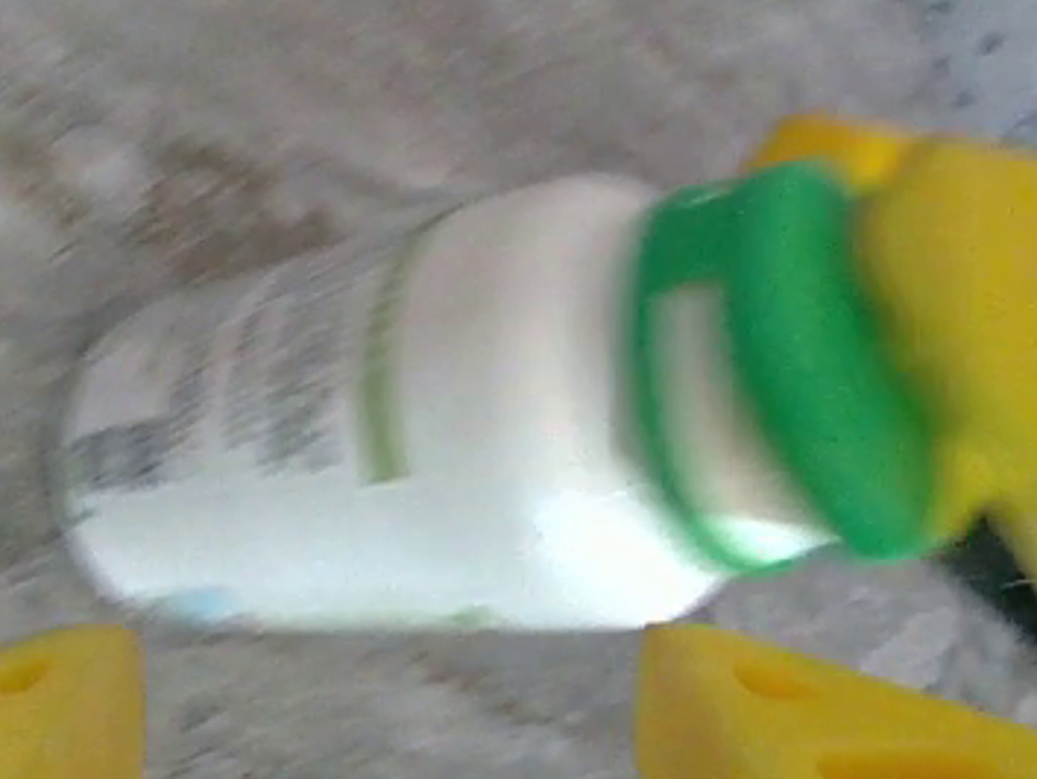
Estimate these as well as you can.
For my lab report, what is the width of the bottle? approximately 46 millimetres
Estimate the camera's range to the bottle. approximately 110 millimetres
